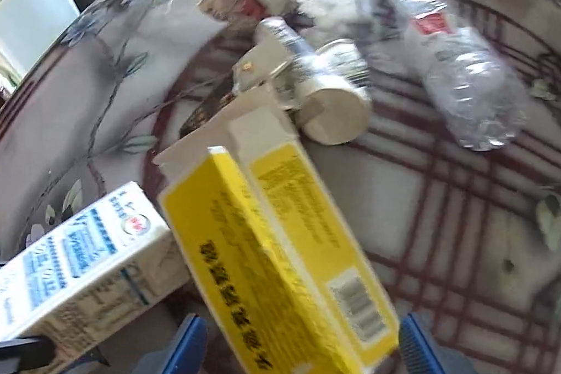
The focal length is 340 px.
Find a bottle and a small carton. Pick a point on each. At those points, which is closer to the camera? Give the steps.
Bottle: pixel (478, 95), depth ≈ 16.8 cm
Small carton: pixel (289, 286), depth ≈ 11.8 cm
Comparison: 11.8 < 16.8
Closer to the camera: small carton
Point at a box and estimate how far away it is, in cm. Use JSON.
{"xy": [112, 261], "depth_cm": 13.2}
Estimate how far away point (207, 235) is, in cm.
13.1
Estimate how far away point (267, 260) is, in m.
0.119
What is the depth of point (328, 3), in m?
0.266
